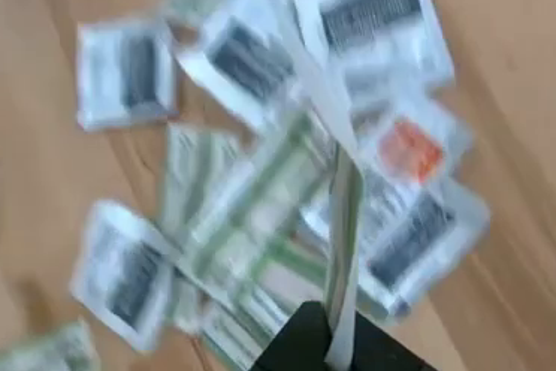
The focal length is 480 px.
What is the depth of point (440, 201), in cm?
16.9
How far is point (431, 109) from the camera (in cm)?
17.4
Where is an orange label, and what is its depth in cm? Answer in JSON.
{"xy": [413, 154], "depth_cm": 17.4}
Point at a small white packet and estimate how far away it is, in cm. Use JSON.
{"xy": [120, 286], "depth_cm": 21.4}
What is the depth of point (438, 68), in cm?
17.4
